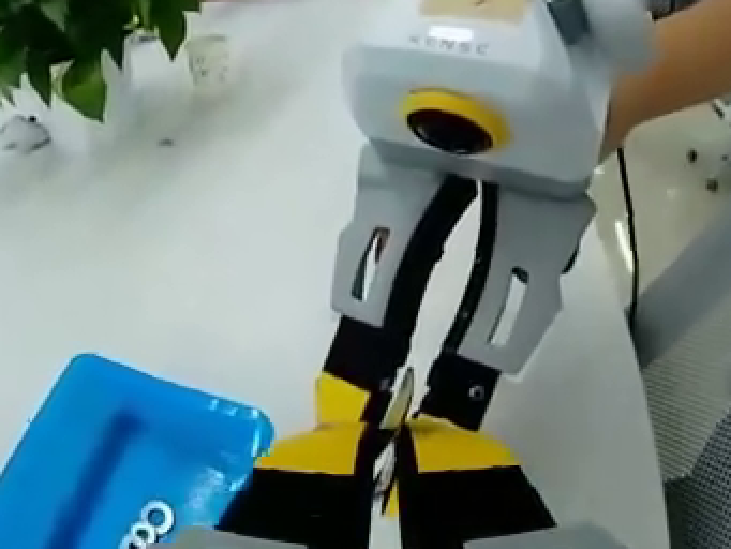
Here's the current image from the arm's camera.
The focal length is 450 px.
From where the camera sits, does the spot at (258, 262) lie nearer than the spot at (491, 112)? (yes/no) No.
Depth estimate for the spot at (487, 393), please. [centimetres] I'd say 14.2 cm.
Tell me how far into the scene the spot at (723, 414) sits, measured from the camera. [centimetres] About 21.3 cm from the camera.
